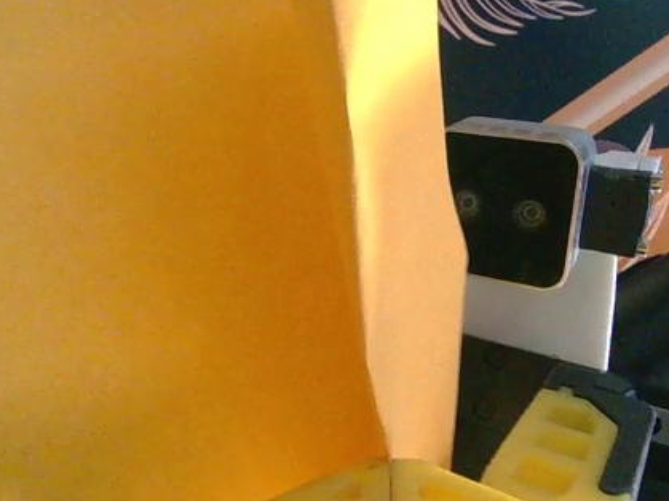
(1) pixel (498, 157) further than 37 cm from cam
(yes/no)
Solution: no
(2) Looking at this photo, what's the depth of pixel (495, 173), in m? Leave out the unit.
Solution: 0.174
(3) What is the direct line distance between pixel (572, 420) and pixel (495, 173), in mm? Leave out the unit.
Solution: 70
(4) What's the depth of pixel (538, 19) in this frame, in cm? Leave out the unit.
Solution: 65.1
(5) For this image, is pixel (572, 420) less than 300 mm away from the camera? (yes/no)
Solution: yes
